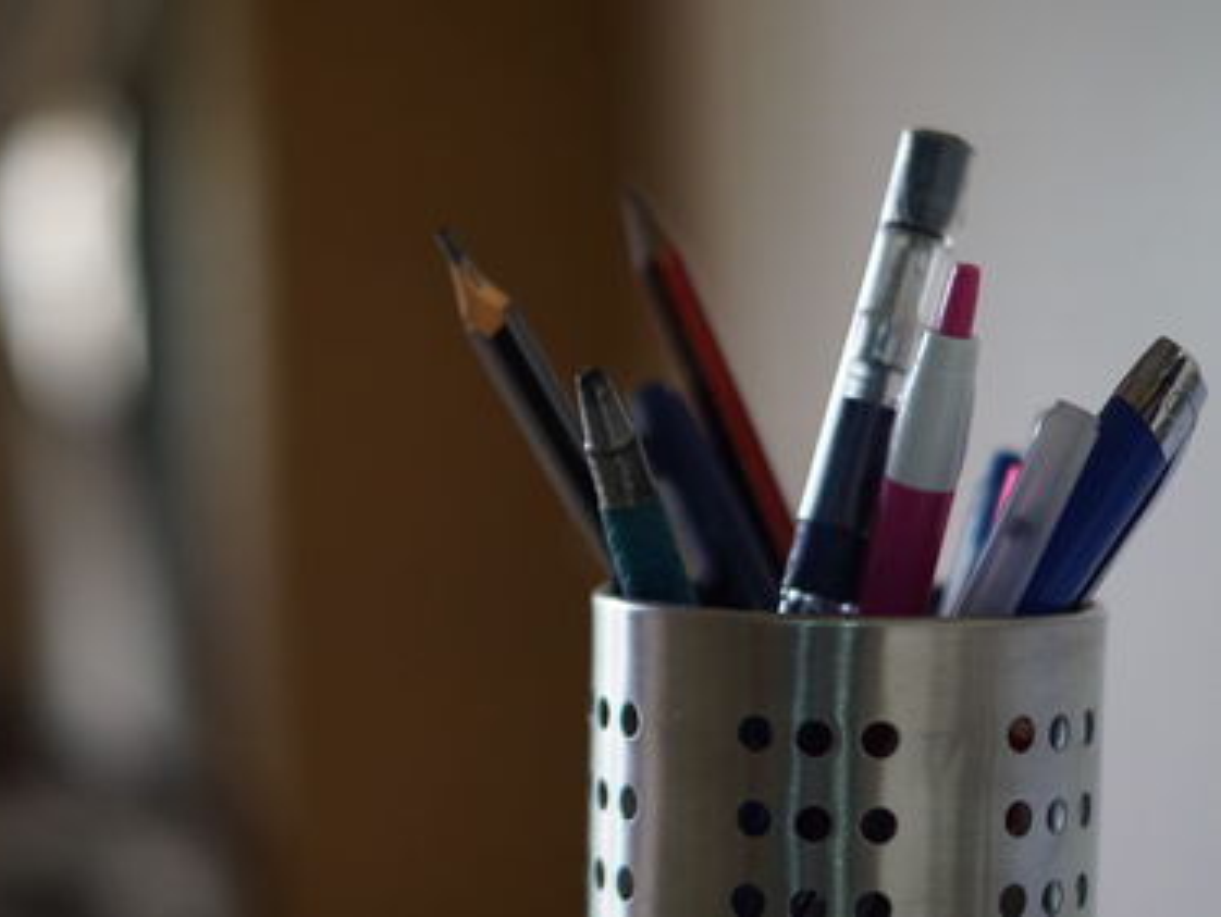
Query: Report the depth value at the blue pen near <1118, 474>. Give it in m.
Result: 0.510 m
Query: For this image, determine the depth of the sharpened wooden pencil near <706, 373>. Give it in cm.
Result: 58.3 cm
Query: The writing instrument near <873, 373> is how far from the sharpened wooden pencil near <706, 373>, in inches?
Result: 2.2 in
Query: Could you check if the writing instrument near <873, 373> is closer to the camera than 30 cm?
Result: no
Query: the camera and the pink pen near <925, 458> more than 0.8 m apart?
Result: no
